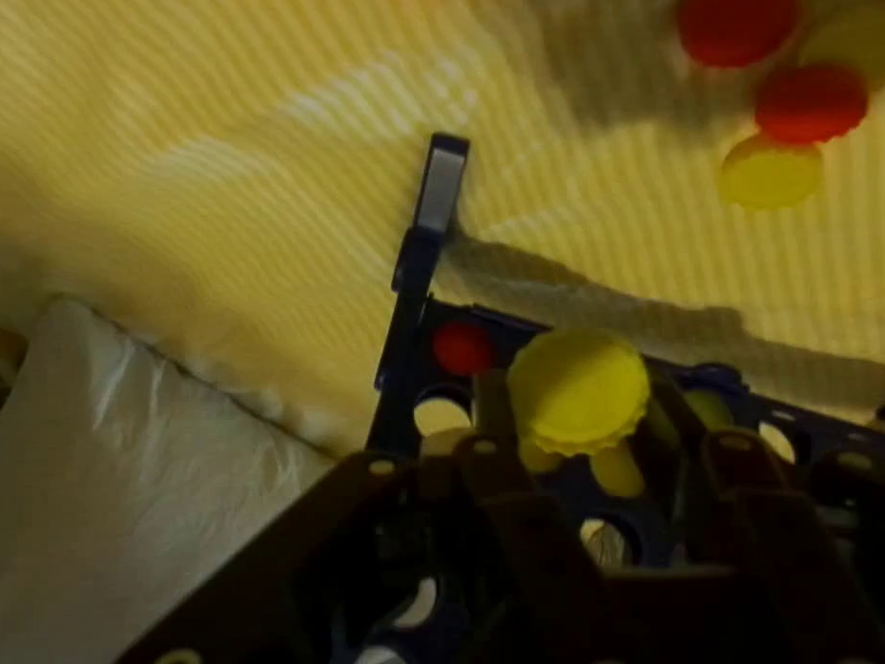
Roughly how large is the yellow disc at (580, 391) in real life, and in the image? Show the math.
Actual span: about 3.0 cm
Opposite edges: (510, 395), (650, 389)
Span in the image = sqrt((650 - 510)^2 + (395 - 389)^2) = 140 px
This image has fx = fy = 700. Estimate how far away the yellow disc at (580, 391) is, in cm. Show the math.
Depth = focal length * actual span / span in the image = 700 * 3.0 / 140 = 15.0 cm
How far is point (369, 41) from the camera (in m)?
0.229
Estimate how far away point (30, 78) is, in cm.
26.8
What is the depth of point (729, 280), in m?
0.288
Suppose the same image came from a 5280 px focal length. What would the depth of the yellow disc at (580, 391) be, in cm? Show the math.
Depth = focal length * actual span / span in the image = 5280 * 3.0 / 140 = 113.1 cm
